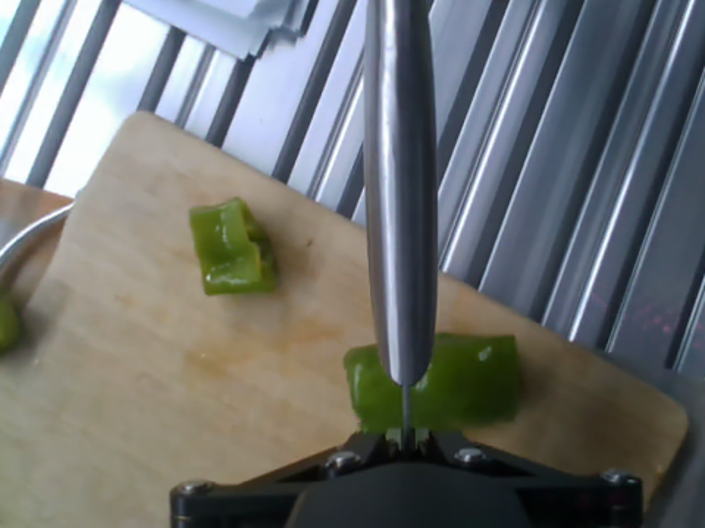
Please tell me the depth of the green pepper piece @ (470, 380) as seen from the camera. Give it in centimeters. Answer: 31.5 cm.
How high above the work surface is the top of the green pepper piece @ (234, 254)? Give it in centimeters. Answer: 4.3 cm.
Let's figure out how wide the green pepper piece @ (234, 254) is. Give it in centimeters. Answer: 3.6 cm.
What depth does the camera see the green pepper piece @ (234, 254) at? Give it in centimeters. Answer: 31.9 cm.
